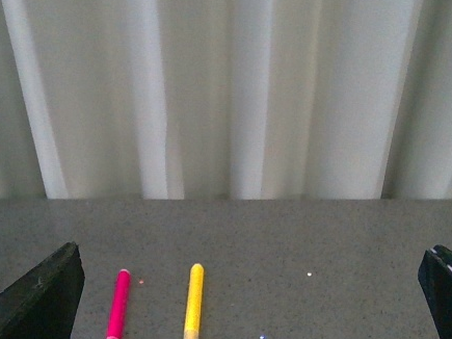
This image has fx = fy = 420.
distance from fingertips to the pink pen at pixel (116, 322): 36.6 centimeters
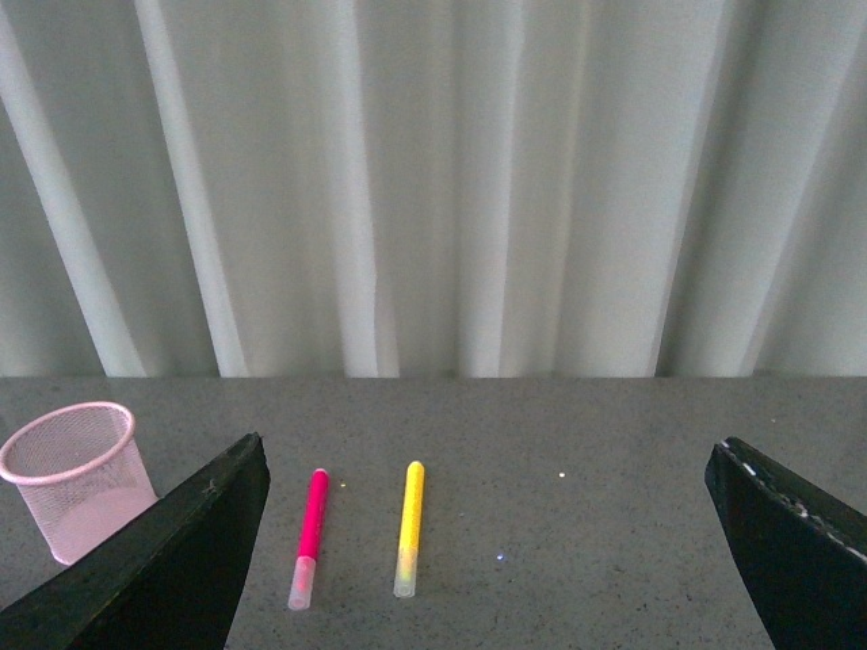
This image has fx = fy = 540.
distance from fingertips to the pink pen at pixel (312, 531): 37.0 centimeters
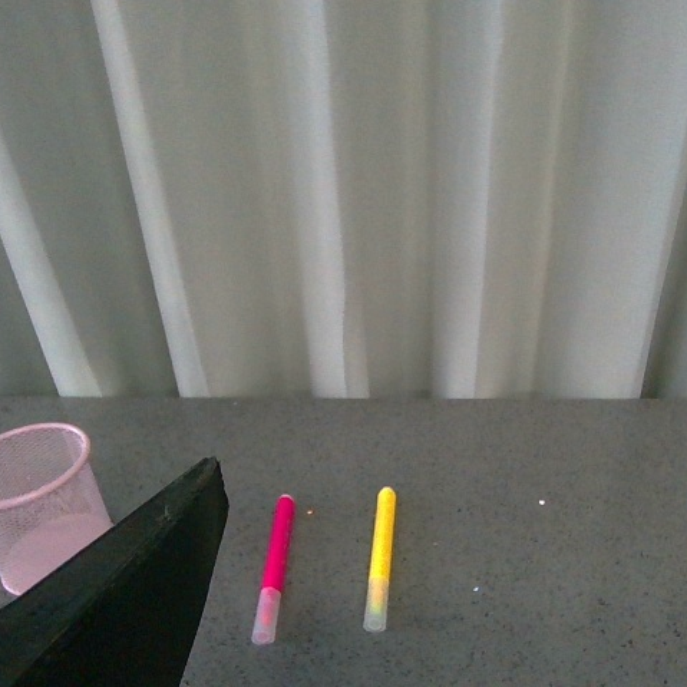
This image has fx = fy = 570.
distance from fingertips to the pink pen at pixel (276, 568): 36.5 centimeters
